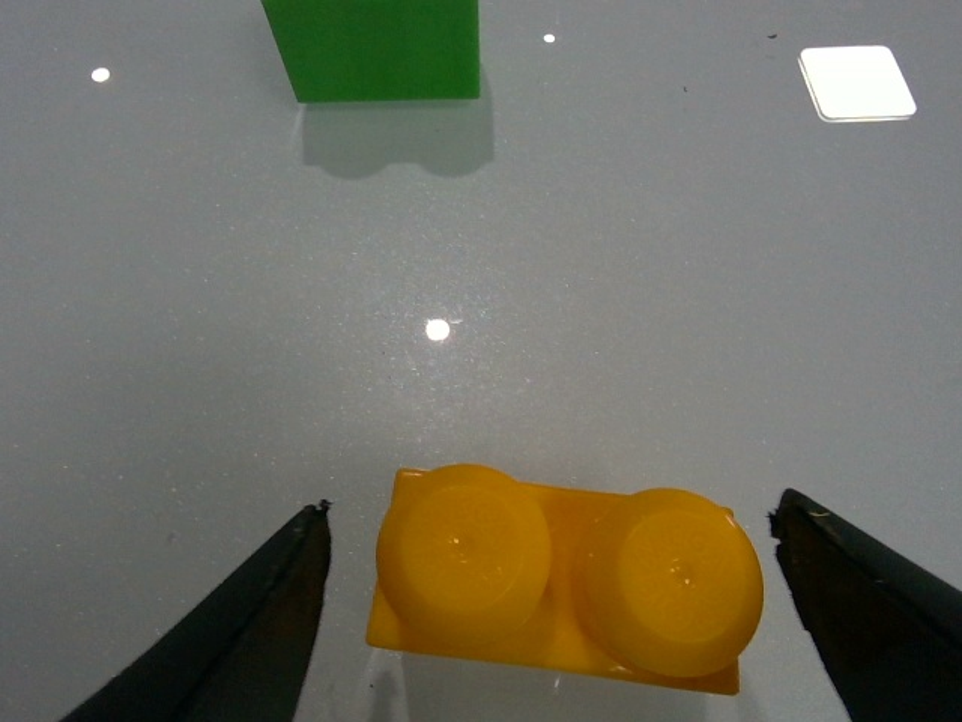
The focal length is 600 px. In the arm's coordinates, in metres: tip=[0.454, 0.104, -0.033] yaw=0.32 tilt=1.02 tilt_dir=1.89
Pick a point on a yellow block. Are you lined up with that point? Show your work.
Yellow block: pixel (564, 579)
Spot straight below the gripper: (533, 496)
Offset right in the image ≈ 0.005 m
Offset up in the image ≈ -0.012 m
Image right, in the arm's axes = (cos(yaw), sin(yaw)) = (cos(0.32), sin(0.32)) = (0.949, 0.315)
Image up, in the arm's axes = (-sin(yaw), cos(yaw)) = (-0.315, 0.949)
Move = offset right * image right + offset up * image up = 0.005 * (0.949, 0.315) + (-0.012) * (-0.315, 0.949) = (0.009, -0.010) m
Target = tip + move = (0.454, 0.104) + (0.009, -0.010) = (0.463, 0.094) m
Length of the move = sqrt(0.009^2 + (-0.010)^2) = 0.013 m
Lined up (within 0.02 m)? 0.013 < 0.02, so yes
